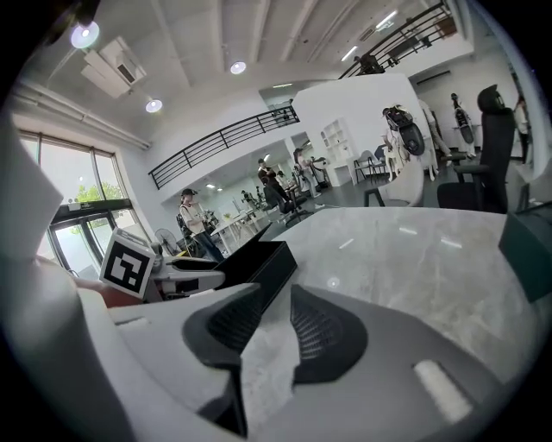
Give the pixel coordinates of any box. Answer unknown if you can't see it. <260, 260>
